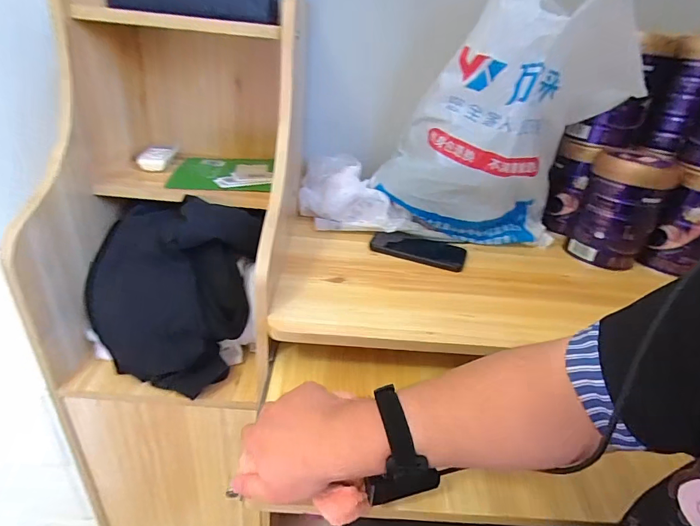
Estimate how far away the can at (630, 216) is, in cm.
76.6
